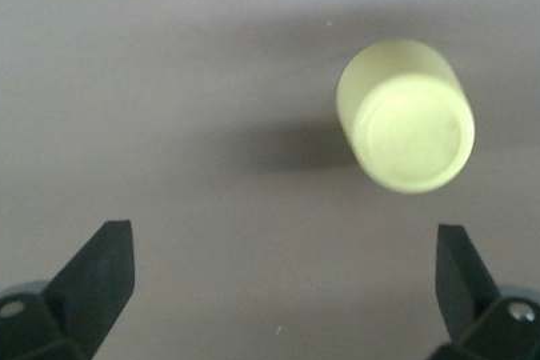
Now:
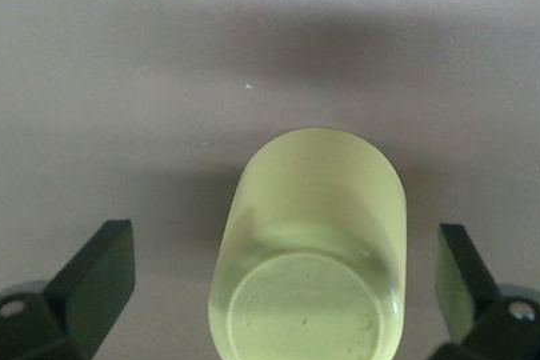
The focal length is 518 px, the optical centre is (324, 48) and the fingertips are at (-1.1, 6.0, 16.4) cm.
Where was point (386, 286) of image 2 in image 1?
[459, 99]
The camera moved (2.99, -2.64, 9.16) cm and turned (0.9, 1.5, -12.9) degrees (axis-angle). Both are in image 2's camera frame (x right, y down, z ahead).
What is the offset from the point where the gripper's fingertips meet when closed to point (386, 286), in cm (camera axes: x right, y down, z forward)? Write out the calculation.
Same point in image 1: (459, 99)
Lens distortion: small
Without the rotation = (459, 99) rotated by (-0.9, -1.5, 12.9) degrees = (429, 134)
Parallax in y = 134 - 286 = -152 px
Pixels from centre = 134 - 48 = 86 px
Depth = (focal length × move down - pixels from centre × move ahead) / parallax = (518 × (-2.64) - 86 × 9.16) / (-152) = (-1367.52 - 787.76) / (-152) = -2155.28 / (-152) = 14.2 cm
Right of the camera = (x - centre x) × depth / focal length = (386 - 324) × 14.2 / 518 = 1.7 cm
Down from the camera = (y - centre y) × depth / focal length = (286 - 48) × 14.2 / 518 = 6.5 cm
Offset = (right, down, depth) - fingertips = (1.7, 6.5, 14.2) - (-1.1, 6.0, 16.4) = (2.8, 0.5, -2.2) cm
Between the fingers? maybe
